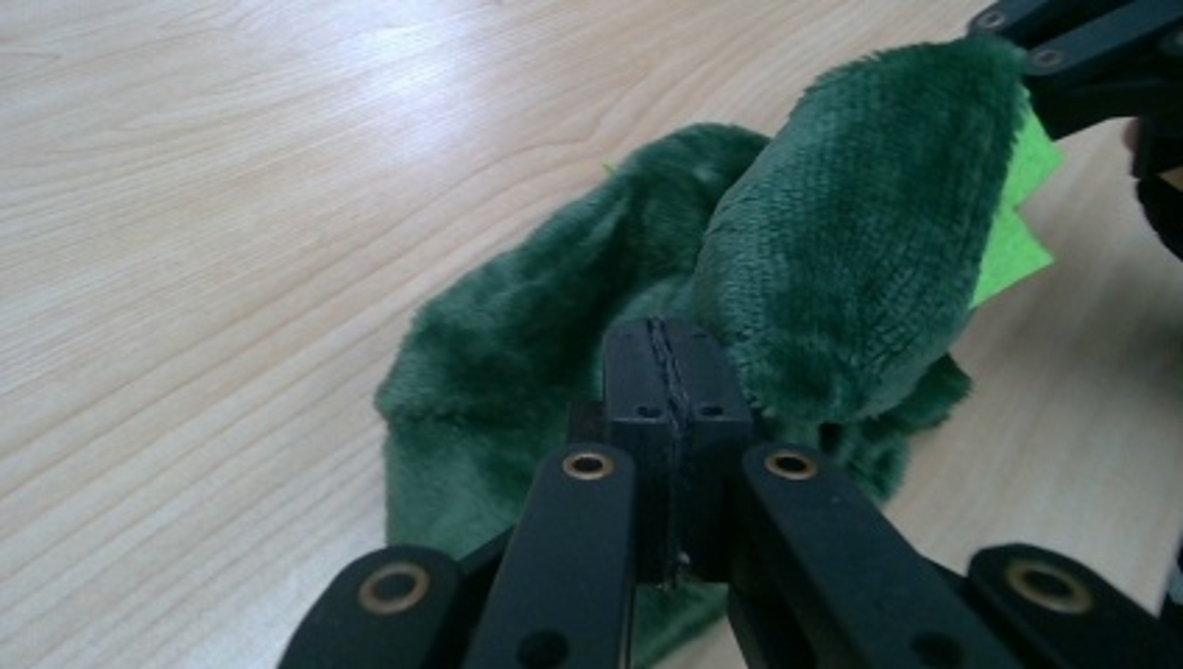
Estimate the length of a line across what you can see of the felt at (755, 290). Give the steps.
Physical span ≈ 11.8 cm
Edges: (405, 337), (980, 261)
Span in pixels = √((980 - 405)² + (337 - 261)²) = 580 px
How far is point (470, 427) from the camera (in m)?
0.137
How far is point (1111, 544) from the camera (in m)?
0.194
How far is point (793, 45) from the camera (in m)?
0.318
